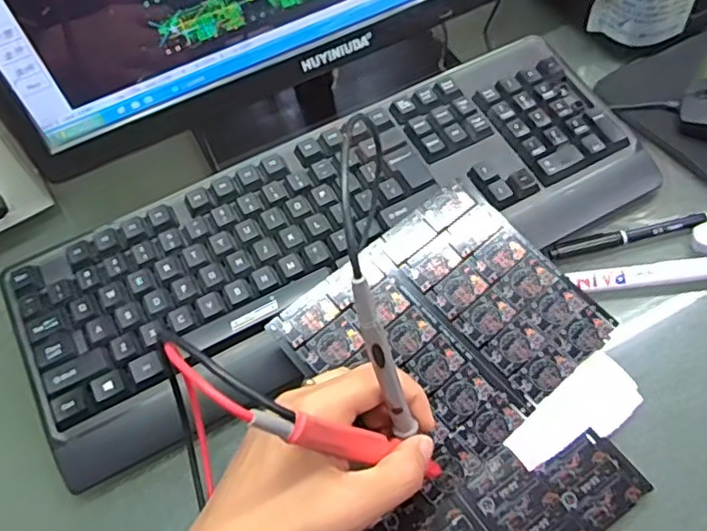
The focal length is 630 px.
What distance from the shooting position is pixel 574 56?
1.871ft

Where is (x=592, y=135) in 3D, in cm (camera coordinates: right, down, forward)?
(17.3, -9.4, 45.1)

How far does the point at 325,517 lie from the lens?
10.85 inches

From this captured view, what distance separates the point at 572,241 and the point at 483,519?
20.3 centimetres

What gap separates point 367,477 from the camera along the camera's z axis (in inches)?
11.24

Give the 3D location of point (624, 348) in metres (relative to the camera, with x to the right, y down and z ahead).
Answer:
(0.170, 0.052, 0.391)

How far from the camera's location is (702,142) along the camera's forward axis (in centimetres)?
47.2

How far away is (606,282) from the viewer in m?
0.41

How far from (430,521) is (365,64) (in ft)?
1.24

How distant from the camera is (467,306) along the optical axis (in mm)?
394

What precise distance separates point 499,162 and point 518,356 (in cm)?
14.4

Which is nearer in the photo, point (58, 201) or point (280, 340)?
point (280, 340)

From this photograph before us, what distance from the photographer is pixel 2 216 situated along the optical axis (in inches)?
18.42

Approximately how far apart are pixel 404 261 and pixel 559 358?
0.11 meters

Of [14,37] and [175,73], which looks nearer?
[14,37]

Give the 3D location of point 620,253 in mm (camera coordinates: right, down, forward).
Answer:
(186, -8, 432)

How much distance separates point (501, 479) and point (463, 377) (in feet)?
0.20

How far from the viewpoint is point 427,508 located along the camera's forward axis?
0.34 metres

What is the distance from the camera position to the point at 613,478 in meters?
0.34

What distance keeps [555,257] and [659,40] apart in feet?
0.78

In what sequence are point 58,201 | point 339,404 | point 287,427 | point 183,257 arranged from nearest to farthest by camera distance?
point 287,427 → point 339,404 → point 183,257 → point 58,201

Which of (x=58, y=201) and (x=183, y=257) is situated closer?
(x=183, y=257)

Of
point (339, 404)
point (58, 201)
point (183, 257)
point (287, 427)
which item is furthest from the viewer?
point (58, 201)
